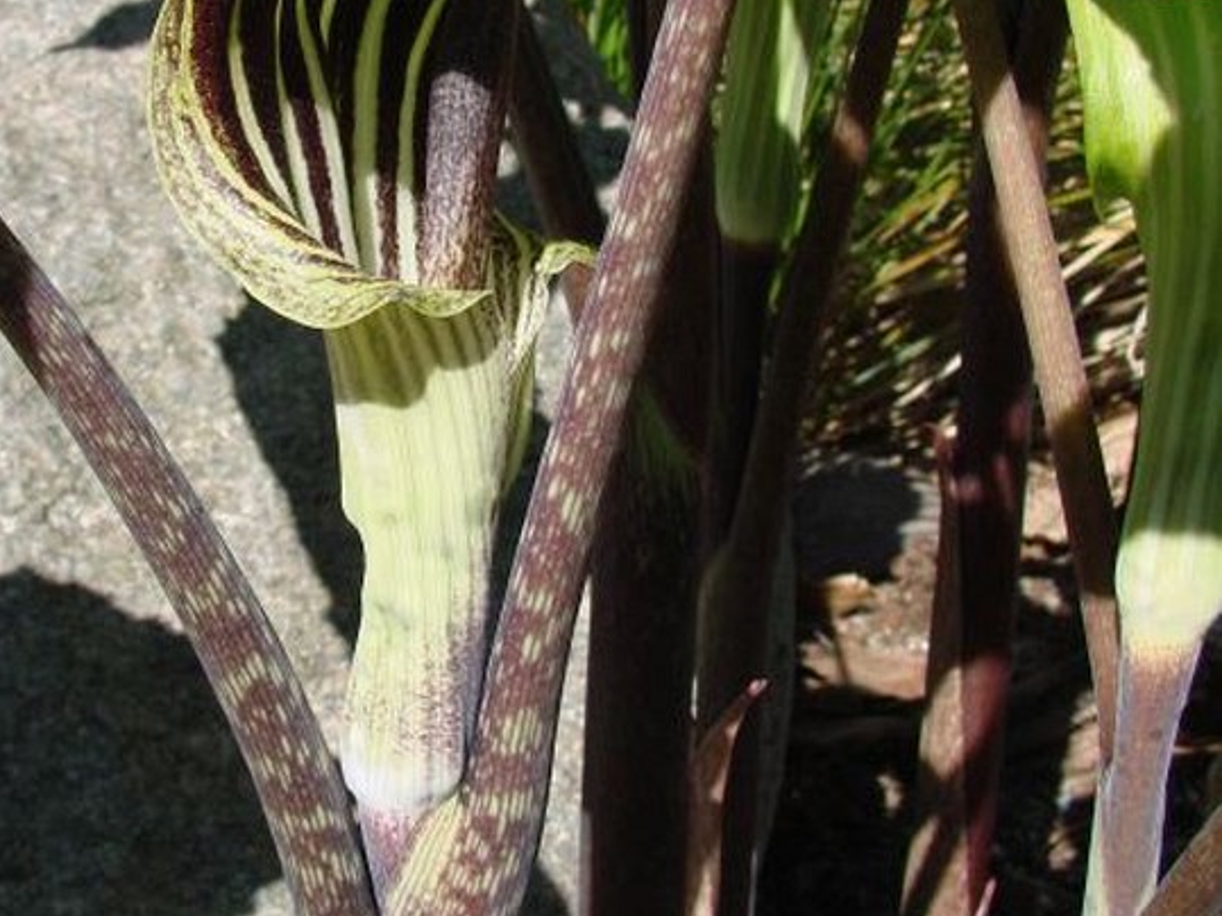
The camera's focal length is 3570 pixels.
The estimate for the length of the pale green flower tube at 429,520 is 2 in.
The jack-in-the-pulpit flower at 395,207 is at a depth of 12 in.
